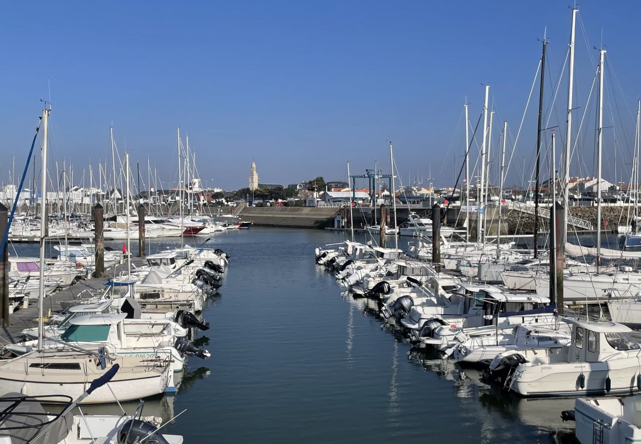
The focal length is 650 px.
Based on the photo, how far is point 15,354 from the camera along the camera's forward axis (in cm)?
2044

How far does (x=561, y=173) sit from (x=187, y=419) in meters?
25.2

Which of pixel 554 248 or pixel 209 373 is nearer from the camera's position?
pixel 209 373

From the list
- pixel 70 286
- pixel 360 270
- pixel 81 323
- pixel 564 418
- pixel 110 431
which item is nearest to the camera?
pixel 110 431

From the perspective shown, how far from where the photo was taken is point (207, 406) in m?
19.1

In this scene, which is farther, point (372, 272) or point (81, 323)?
point (372, 272)

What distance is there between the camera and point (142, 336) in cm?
2272

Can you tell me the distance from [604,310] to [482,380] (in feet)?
41.6

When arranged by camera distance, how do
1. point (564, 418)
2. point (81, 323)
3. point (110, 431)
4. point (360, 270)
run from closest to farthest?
point (110, 431) < point (564, 418) < point (81, 323) < point (360, 270)

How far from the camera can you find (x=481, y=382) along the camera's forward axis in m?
21.3

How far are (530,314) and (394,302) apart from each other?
29.1 feet

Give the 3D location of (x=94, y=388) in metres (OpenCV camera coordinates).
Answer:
(-4.15, 3.06, 11.97)

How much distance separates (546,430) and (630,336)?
6225mm

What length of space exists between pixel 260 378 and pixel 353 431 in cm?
583

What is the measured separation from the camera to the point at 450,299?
29780 mm

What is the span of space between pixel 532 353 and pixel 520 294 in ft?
21.8

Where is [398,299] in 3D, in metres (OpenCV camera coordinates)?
(3.87, 3.83, 32.32)

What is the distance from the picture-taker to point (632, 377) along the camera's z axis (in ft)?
61.6

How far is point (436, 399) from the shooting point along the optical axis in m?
20.0

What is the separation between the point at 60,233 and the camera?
73.1 metres

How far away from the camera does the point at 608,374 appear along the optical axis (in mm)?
18693

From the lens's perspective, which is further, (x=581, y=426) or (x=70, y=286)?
(x=70, y=286)

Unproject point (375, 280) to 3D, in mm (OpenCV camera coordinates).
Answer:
(3372, 3596, 40506)
